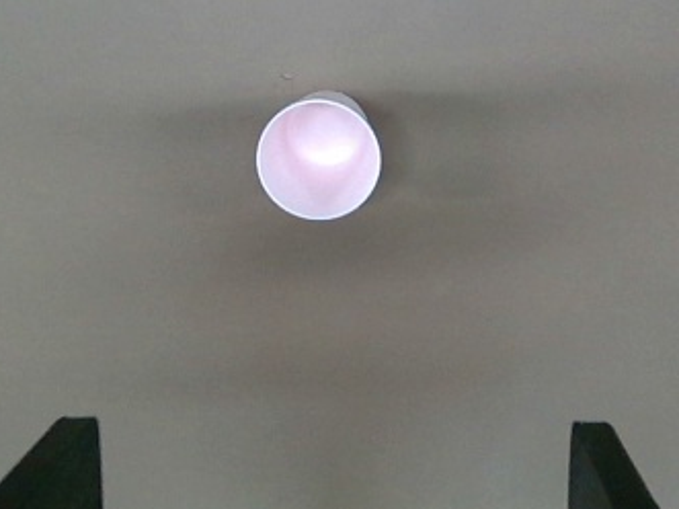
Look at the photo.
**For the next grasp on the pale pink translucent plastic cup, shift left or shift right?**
I'd say left.

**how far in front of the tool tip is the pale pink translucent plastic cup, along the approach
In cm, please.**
About 39.2 centimetres.

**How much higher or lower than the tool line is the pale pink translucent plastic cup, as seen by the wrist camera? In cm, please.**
Target offset 1.9 centimetres up.

